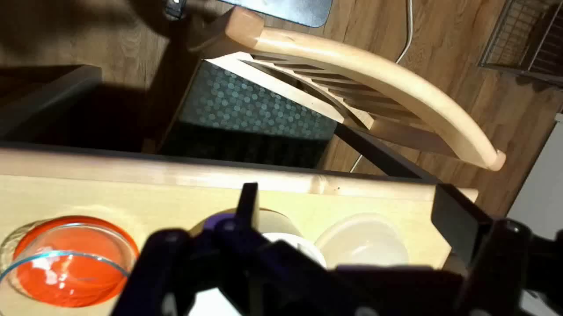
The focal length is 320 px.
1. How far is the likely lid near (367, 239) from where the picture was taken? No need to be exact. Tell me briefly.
Around 59 centimetres.
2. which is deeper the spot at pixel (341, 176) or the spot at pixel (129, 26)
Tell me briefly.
The spot at pixel (129, 26), I'd say.
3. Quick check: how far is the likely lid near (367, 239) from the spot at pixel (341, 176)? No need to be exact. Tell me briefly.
approx 13 centimetres
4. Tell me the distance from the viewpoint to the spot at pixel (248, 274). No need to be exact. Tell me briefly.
Maybe 10 centimetres.
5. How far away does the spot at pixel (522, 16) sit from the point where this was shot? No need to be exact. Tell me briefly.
Roughly 148 centimetres from the viewpoint.
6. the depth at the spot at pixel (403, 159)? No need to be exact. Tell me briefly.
Depth: 77 centimetres.
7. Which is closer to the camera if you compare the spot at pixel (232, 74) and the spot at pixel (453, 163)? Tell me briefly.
It looks like the spot at pixel (232, 74) is nearer.
